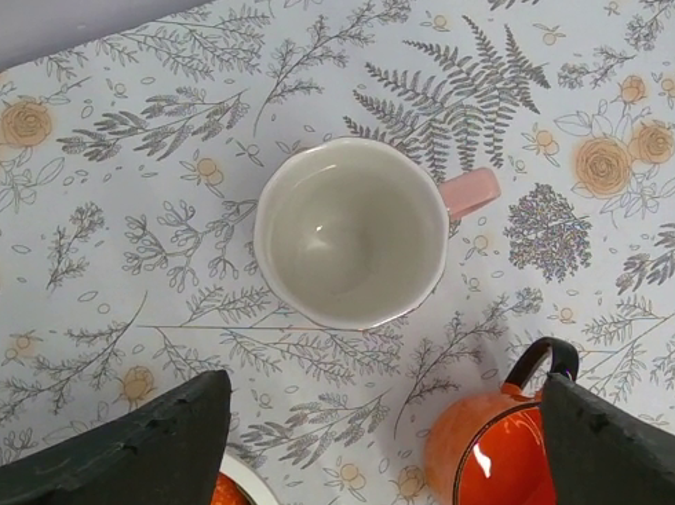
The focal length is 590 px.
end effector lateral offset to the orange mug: 0.062 m right
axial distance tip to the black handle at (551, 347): 0.110 m
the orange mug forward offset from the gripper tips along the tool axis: 0.081 m
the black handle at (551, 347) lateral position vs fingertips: 0.090 m right
